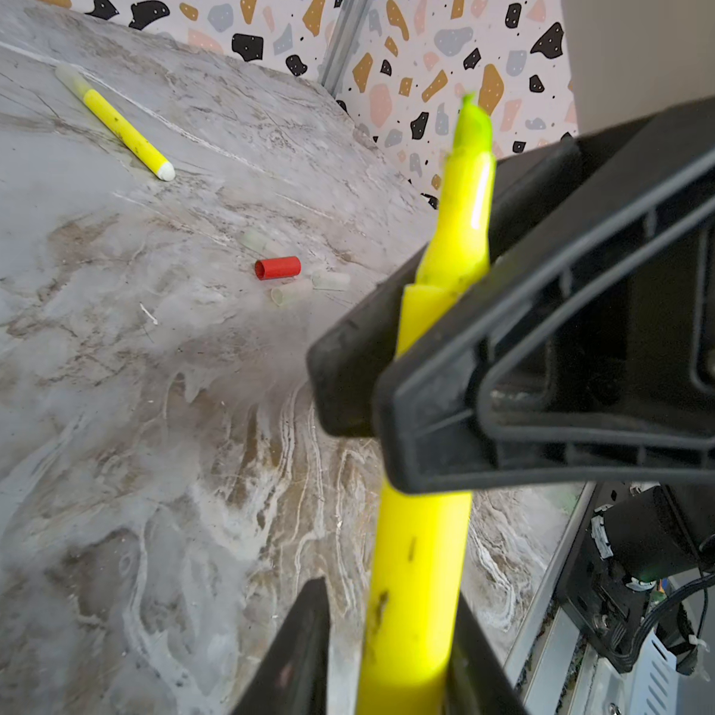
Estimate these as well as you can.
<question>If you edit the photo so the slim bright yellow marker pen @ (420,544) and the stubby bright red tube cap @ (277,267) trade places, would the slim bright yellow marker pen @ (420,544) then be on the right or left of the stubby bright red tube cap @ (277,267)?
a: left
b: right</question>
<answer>a: left</answer>
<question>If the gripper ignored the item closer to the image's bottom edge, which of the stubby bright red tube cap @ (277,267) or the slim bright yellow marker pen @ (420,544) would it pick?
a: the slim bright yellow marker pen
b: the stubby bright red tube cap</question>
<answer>b: the stubby bright red tube cap</answer>
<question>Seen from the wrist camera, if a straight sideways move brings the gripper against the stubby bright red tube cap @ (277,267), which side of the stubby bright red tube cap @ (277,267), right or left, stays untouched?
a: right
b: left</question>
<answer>b: left</answer>
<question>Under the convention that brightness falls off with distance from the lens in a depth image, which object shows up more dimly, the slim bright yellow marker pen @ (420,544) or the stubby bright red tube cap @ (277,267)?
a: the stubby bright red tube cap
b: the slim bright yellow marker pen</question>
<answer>a: the stubby bright red tube cap</answer>
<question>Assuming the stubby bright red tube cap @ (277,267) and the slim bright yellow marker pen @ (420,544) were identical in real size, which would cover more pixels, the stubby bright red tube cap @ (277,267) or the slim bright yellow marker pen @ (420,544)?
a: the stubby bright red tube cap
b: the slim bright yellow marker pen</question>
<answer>b: the slim bright yellow marker pen</answer>
